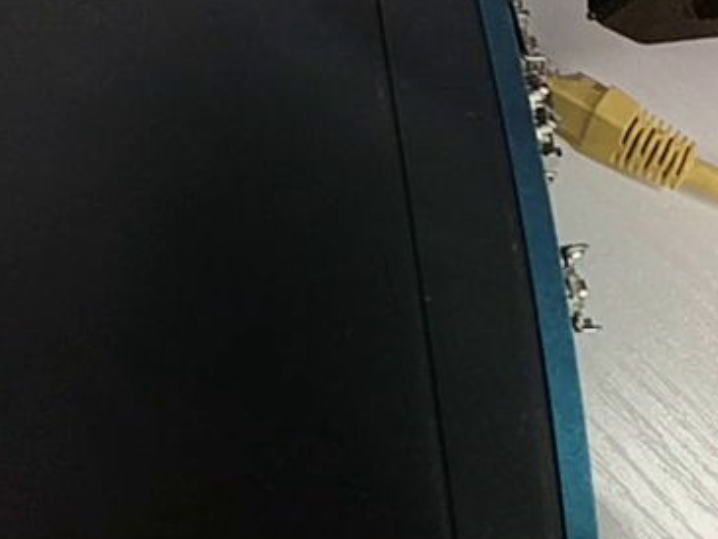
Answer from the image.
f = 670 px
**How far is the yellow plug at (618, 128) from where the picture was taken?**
5 in

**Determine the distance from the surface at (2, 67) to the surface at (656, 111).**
5 in

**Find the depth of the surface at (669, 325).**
5 in

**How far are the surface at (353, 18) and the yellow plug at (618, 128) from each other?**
2 in

